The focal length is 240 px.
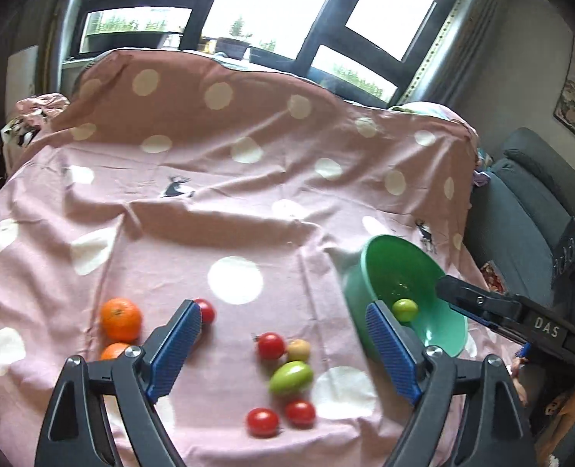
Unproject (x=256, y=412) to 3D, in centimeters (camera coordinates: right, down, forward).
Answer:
(-2.7, 15.5, 16.1)

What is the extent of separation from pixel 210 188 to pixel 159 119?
26.8 centimetres

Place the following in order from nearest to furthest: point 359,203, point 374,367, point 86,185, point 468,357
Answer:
1. point 374,367
2. point 86,185
3. point 468,357
4. point 359,203

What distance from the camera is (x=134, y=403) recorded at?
44mm

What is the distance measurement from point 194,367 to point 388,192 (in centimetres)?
58.5

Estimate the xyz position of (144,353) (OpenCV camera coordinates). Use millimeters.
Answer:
(-53, 44, 67)

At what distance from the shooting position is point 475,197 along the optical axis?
67.4 cm

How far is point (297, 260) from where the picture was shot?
324mm

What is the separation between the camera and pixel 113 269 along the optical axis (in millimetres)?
206

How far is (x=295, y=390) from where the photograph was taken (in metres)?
0.18

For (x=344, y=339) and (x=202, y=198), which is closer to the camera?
(x=344, y=339)

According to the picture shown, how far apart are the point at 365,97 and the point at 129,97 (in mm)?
1334

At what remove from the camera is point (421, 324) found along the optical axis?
32.2 cm

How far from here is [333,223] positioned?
440 millimetres

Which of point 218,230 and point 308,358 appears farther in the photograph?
point 218,230

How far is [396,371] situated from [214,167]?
1.429 ft

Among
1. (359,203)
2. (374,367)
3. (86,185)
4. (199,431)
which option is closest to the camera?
(199,431)

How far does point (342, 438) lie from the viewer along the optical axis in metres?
0.15

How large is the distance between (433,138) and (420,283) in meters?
0.49

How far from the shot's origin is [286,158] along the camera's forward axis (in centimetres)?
50.1

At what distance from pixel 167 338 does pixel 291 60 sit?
132.0cm

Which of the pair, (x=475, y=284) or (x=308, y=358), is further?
(x=475, y=284)

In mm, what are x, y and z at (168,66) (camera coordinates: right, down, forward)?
(-278, -395, 399)
